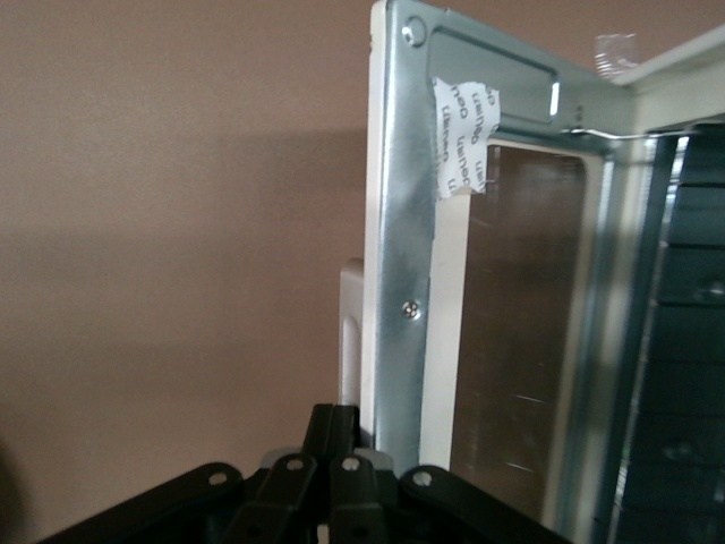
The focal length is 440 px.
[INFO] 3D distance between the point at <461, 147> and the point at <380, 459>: 9.5 centimeters
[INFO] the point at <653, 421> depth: 20.8 centimeters
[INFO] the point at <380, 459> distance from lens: 12.1 centimeters
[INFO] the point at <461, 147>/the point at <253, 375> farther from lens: the point at <253, 375>
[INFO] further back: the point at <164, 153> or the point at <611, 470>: the point at <164, 153>
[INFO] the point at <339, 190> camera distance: 26.5 centimeters
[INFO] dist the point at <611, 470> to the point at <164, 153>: 30.4 centimeters
